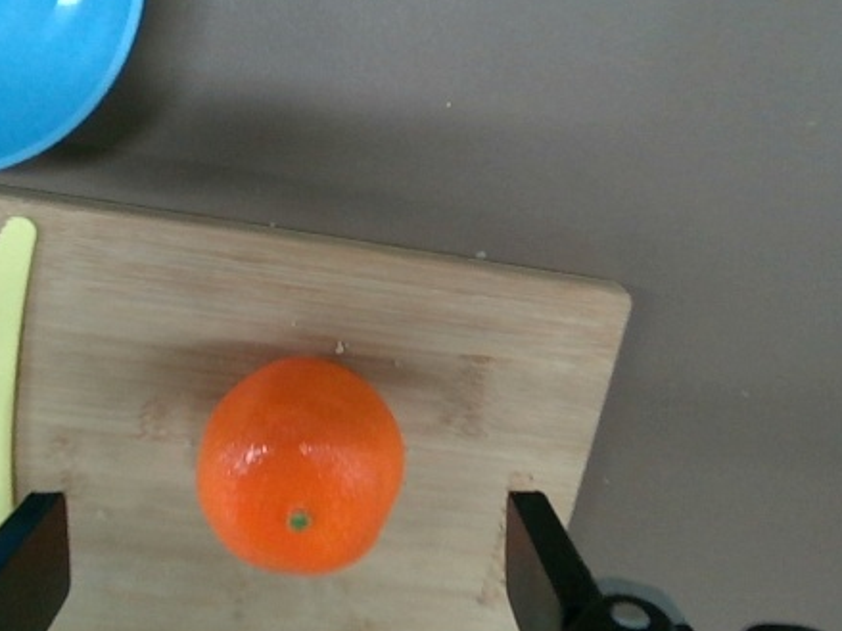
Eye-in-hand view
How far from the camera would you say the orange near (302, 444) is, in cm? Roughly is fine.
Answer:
It's about 24 cm away.
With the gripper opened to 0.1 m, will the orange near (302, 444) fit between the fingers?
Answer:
Yes
